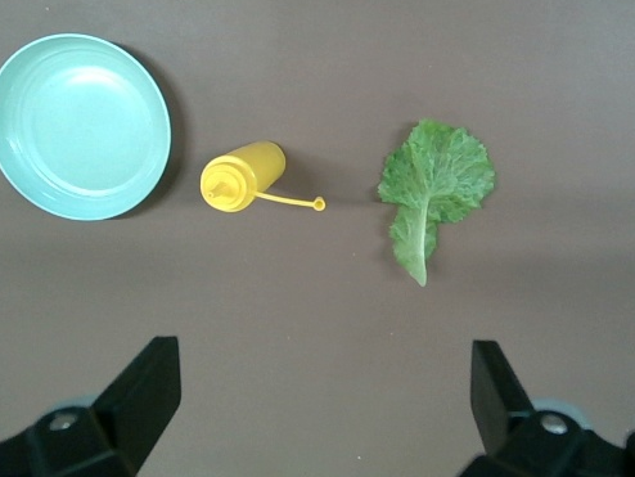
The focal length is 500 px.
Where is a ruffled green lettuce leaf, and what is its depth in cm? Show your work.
Pixel: (433, 181)
Edge pixels: (392, 242), (468, 133)
Size in pixels = sqrt((468 - 392)**2 + (242 - 133)**2) = 133 px
Real size ~ 14.3 cm
Depth = focal length * real size / size in pixels = 500 * 14.3 / 133 = 53.8 cm
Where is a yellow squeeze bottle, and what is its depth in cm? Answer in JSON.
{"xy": [243, 176], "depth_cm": 40.2}
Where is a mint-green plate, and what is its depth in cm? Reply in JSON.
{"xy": [77, 126], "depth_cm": 54.3}
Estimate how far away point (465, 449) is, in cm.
60.4
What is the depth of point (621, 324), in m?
0.573
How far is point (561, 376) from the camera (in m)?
0.585
